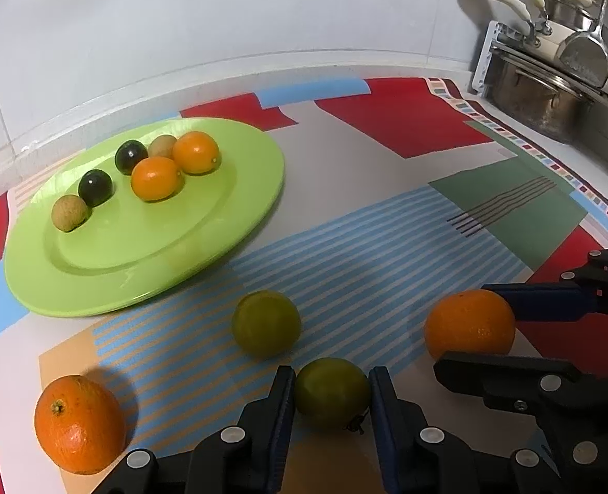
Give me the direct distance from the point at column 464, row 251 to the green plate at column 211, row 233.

Roughly 154 mm

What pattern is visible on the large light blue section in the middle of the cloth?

Parallel stripes.

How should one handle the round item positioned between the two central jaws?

Gently, without squeezing hard.

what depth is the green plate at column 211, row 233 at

Roughly 170 mm

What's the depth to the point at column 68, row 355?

Roughly 127 mm

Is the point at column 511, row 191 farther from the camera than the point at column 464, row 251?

Yes

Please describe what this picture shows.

Dark gripper jaws reach towards round green and orange fruits on a colourful patterned cloth, with a green plate holding smaller round items nearby and metal cookware in the background.

